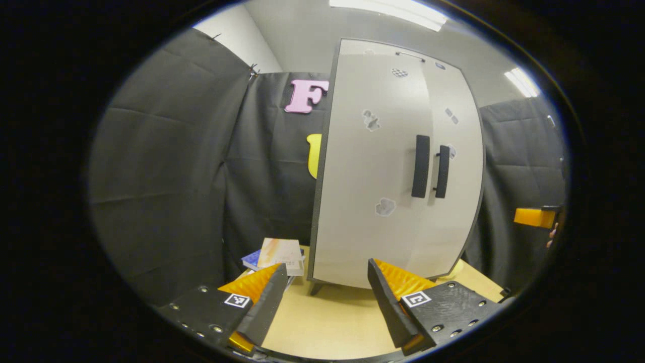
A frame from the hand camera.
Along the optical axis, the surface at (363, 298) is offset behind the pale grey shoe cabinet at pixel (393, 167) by 17 cm.
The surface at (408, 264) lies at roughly 38 cm from the camera.
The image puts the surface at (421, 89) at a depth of 33 cm.
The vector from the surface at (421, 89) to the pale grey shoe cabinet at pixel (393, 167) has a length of 29 cm.
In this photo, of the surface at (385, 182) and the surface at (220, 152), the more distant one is the surface at (220, 152).
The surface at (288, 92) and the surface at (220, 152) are 69 cm apart.
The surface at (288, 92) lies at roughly 100 cm from the camera.
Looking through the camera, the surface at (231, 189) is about 99 cm away.
